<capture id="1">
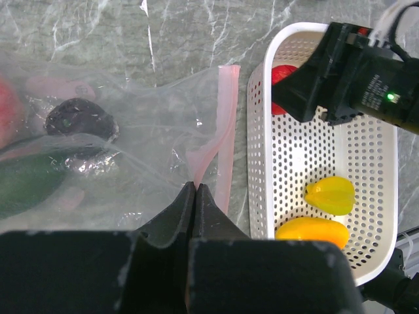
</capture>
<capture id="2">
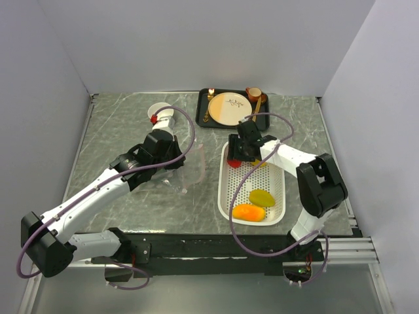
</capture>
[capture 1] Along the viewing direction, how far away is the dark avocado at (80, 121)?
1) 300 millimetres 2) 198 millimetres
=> 1
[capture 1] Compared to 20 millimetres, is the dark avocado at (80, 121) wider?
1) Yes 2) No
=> 1
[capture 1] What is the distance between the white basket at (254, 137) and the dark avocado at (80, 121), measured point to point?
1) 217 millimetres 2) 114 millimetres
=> 1
